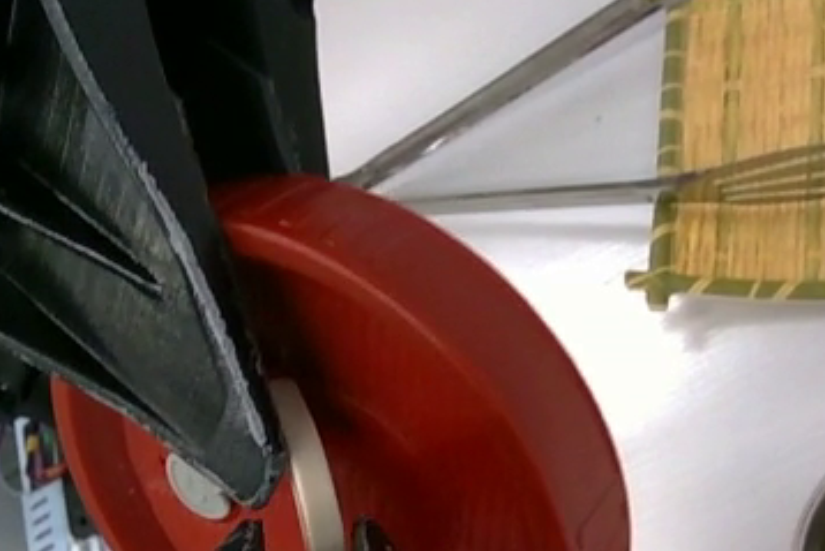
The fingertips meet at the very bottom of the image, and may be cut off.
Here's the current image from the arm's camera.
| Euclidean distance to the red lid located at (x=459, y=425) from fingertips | 34 mm |
